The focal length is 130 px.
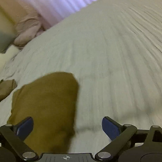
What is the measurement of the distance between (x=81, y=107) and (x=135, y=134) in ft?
0.563

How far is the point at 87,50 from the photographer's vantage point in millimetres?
426

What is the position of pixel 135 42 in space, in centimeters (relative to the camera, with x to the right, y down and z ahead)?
(14.5, -10.2, 30.9)

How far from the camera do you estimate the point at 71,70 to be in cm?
38.9

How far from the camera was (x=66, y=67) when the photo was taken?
1.412ft

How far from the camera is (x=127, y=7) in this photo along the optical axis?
52.4 cm

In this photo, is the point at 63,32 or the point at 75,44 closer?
the point at 75,44

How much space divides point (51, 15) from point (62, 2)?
0.924 feet

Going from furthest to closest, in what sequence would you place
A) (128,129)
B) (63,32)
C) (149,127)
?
(63,32) > (149,127) > (128,129)

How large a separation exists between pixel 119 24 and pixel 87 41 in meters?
0.145

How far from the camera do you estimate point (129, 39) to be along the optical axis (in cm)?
33.7

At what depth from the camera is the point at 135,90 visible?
20.4cm

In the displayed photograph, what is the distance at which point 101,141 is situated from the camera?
0.563ft

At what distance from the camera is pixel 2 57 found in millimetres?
1282

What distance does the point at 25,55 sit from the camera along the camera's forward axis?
38.52 inches

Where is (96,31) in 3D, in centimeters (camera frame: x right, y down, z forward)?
(6.9, -20.7, 50.8)

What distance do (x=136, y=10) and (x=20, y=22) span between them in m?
1.852

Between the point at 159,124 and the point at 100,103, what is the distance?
114 mm

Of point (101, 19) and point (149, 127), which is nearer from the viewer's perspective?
point (149, 127)

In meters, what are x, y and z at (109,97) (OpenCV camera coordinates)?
(0.052, 0.029, 0.227)

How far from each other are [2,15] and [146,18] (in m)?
2.214

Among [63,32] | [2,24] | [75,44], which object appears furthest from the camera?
[2,24]

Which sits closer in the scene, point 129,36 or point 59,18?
point 129,36
